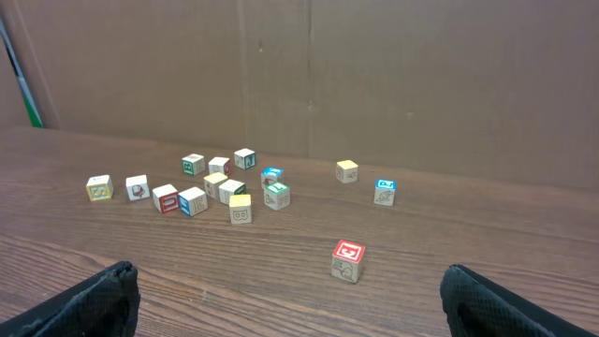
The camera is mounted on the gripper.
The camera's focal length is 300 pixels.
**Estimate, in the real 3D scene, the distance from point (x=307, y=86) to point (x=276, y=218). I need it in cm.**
28.2 cm

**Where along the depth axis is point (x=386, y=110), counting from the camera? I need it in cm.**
57.3 cm

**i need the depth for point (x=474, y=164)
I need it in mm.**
567 mm

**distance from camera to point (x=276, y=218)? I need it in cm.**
44.8 cm

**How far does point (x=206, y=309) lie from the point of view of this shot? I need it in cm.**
30.4 cm

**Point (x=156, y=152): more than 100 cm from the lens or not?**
no

